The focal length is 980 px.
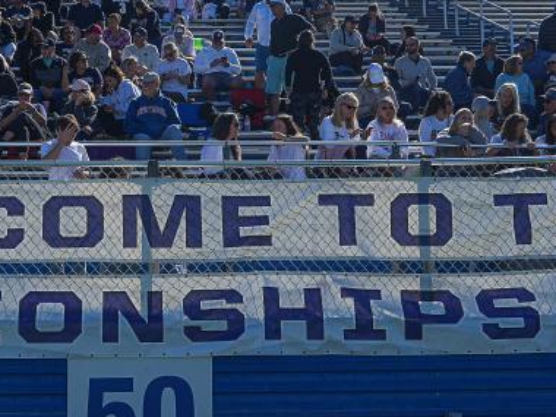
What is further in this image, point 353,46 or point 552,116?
point 353,46

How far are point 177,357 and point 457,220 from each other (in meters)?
2.13

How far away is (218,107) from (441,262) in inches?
228

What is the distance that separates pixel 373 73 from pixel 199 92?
10.1 feet

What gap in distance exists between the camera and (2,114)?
10464 millimetres

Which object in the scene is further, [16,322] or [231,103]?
[231,103]

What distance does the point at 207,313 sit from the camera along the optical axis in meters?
6.57

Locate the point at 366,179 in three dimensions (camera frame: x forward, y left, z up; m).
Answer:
(6.89, -0.60, 0.21)

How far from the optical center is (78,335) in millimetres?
6419

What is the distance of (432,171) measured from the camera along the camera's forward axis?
7030 mm

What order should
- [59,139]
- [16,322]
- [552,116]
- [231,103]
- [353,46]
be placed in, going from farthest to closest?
[353,46]
[231,103]
[552,116]
[59,139]
[16,322]

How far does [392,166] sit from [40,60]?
7180 mm

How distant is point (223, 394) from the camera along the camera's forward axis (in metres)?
6.72

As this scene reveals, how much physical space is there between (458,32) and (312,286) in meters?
12.9

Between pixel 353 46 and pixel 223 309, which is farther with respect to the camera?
pixel 353 46

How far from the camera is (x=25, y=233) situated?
646 cm

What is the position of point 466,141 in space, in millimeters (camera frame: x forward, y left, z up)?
(8782, -1604, 590)

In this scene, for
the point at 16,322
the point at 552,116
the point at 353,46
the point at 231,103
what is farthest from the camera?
the point at 353,46

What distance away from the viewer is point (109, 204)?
6.57 meters

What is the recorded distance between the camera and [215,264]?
6.66 m

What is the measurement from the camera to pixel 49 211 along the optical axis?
651 centimetres

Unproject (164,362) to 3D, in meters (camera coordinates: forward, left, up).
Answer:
(6.62, 0.77, -1.04)

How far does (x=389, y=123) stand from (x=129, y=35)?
634 cm
